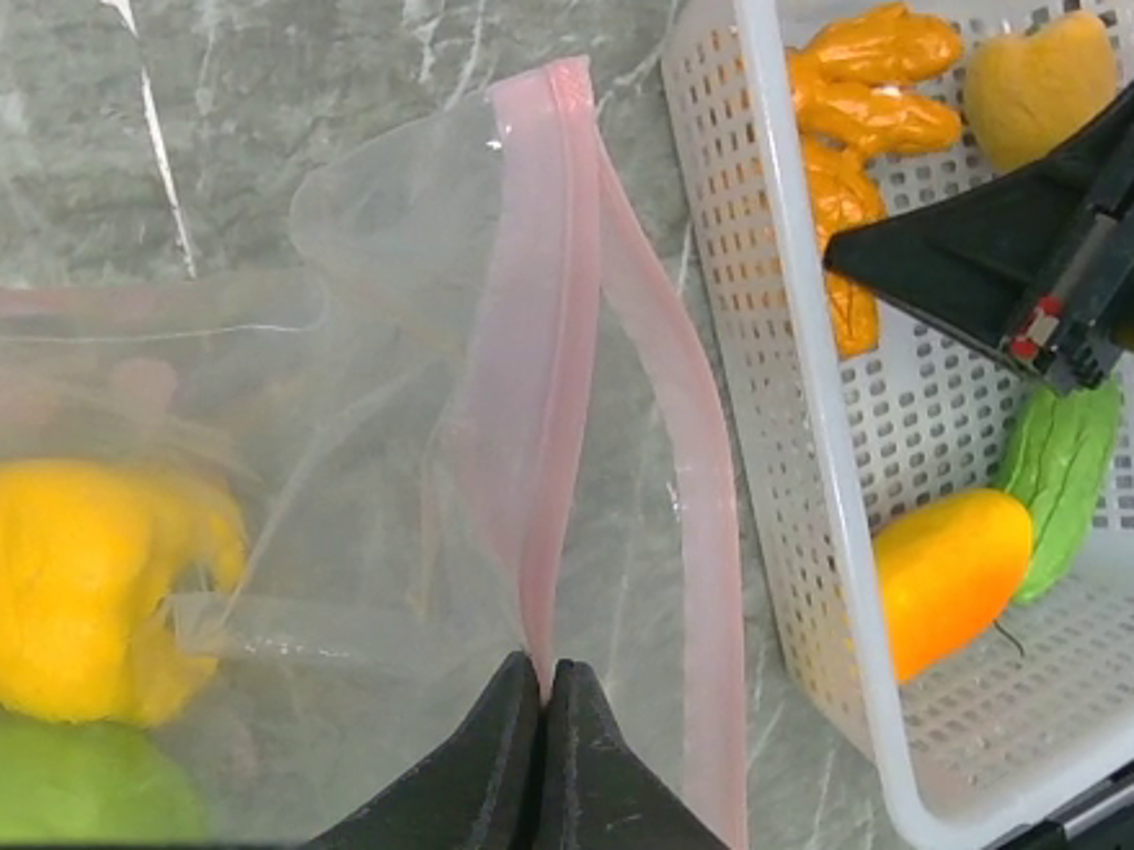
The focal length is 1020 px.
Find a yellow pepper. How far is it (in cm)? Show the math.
Position in the image: (58, 554)
Edges: (26, 712), (48, 460)
Span in the image = sqrt((48 - 26)**2 + (712 - 460)**2) = 253 px
Actual span ~ 6.4 cm
Distance from the camera = focal length * actual span / span in the image = 1020 * 6.4 / 253 = 25.8 cm
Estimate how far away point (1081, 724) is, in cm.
42.3
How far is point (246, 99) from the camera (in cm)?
31.9
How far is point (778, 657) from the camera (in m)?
0.45
